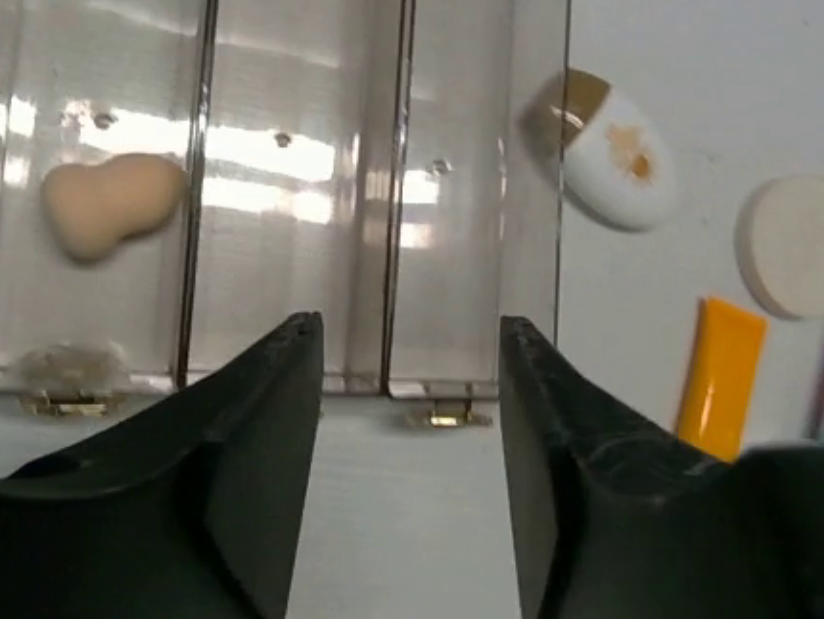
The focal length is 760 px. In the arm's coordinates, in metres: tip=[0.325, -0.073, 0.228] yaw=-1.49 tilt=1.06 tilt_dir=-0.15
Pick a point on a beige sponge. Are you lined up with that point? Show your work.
Beige sponge: pixel (117, 200)
Going straight down, the gripper lands at: (248, 338)
Error right in the image ≈ -0.058 m
Error up in the image ≈ 0.055 m
Image right, in the arm's axes = (cos(yaw), sin(yaw)) = (cos(-1.49), sin(-1.49)) = (0.081, -0.997)
Image up, in the arm's axes = (-sin(yaw), cos(yaw)) = (0.997, 0.081)
Move = error right × image right + error up × image up = -0.058 × (0.081, -0.997) + 0.055 × (0.997, 0.081) = (0.050, 0.062) m
New position = tip + move = (0.325, -0.073) + (0.050, 0.062) = (0.375, -0.011) m
Length of the move = √(0.050² + 0.062²) = 0.080 m
Lined up (within 0.02 m)? 0.080 ≥ 0.02, so no
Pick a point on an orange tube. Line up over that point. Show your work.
Orange tube: pixel (727, 336)
Going straight down, the gripper lands at: (248, 338)
Error right in the image ≈ 0.266 m
Error up in the image ≈ 0.003 m
Image right, in the arm's axes = (cos(yaw), sin(yaw)) = (cos(-1.49), sin(-1.49)) = (0.081, -0.997)
Image up, in the arm's axes = (-sin(yaw), cos(yaw)) = (0.997, 0.081)
Move = error right × image right + error up × image up = 0.266 × (0.081, -0.997) + 0.003 × (0.997, 0.081) = (0.025, -0.265) m
New position = tip + move = (0.325, -0.073) + (0.025, -0.265) = (0.350, -0.338) m
Length of the move = √(0.025² + (-0.265)²) = 0.266 m
Lined up to begin with (within 0.02 m)? 0.266 ≥ 0.02, so no
